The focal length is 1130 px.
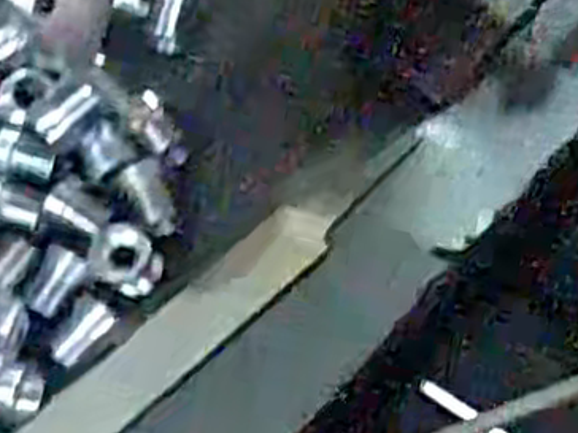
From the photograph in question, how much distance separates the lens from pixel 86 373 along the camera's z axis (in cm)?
41.4

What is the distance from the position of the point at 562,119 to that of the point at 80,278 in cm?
18.8

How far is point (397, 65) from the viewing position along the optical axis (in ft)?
1.475

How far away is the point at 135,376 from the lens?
0.414 metres

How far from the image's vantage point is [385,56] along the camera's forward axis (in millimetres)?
451

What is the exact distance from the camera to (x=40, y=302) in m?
0.412

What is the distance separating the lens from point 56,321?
0.415 m

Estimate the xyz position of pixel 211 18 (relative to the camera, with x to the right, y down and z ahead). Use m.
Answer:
(-0.027, -0.076, 0.456)

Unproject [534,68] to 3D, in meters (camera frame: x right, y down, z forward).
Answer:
(0.097, -0.059, 0.443)

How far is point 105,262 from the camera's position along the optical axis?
0.415 metres

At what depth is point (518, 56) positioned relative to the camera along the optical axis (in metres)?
0.445

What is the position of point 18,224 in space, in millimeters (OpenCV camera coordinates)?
(-93, 4, 433)

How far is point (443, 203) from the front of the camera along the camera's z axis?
0.430 m
